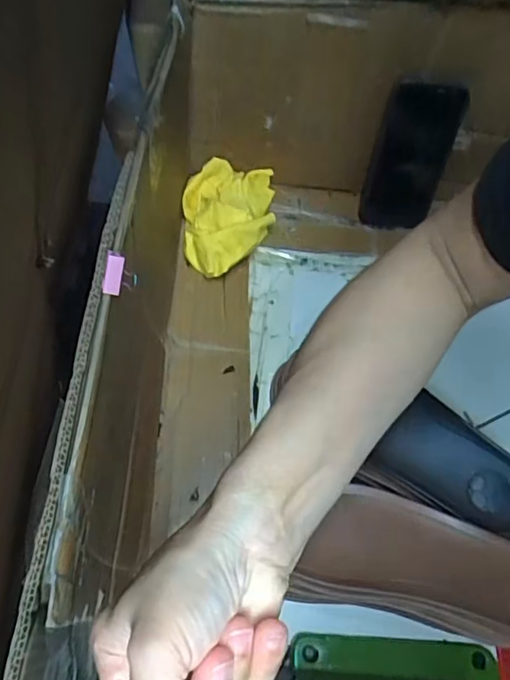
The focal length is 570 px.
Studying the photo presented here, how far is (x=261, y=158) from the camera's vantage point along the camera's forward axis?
0.70m

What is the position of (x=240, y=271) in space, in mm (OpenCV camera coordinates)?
(-18, -79, 671)

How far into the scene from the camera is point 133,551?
506mm

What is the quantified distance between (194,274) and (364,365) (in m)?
0.41

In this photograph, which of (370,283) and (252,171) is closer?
(370,283)

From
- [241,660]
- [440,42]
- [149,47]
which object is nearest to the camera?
[241,660]

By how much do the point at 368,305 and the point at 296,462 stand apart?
107mm

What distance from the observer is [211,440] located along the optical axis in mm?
584

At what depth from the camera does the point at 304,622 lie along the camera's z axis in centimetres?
51.6

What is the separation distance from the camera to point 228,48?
599mm

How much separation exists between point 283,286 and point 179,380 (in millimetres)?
173

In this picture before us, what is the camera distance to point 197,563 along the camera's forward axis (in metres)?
0.23

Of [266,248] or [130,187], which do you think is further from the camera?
[266,248]

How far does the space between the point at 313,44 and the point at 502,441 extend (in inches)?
17.48

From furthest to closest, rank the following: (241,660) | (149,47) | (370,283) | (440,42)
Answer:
1. (149,47)
2. (440,42)
3. (370,283)
4. (241,660)

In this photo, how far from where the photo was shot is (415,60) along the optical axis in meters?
0.57

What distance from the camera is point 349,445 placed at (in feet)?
0.96

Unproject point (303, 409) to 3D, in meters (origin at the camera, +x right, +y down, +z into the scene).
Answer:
(0.024, 0.036, 0.287)

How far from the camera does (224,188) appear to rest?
0.70m

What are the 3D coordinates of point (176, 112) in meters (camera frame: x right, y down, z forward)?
(-0.088, -0.251, 0.640)

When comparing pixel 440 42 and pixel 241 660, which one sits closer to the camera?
pixel 241 660

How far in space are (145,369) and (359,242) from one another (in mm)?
310

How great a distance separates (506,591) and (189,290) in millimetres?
455
